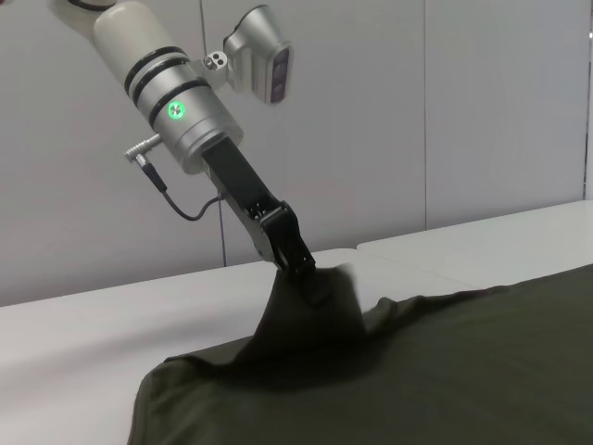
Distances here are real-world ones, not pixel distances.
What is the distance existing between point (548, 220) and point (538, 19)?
381 mm

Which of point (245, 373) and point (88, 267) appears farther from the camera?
point (88, 267)

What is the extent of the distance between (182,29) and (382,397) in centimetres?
61.3

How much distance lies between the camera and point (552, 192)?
3.840 feet

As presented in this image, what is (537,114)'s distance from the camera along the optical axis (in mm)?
1116

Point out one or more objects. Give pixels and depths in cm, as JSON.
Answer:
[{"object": "shirt", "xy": [418, 370], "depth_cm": 46.2}]

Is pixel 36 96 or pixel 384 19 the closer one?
pixel 36 96

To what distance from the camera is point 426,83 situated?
1002mm

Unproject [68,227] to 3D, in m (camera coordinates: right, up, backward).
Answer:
(-0.328, -0.005, -0.793)

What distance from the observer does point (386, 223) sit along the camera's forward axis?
3.347 ft

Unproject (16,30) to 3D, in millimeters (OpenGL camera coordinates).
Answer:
(-368, 250, -730)

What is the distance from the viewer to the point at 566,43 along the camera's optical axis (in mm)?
1107

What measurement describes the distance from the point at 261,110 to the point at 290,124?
0.054 meters

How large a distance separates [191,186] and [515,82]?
0.653 meters

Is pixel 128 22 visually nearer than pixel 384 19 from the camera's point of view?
Yes

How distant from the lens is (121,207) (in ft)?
2.693

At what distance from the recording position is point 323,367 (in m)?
0.479

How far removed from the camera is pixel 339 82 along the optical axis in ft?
3.055
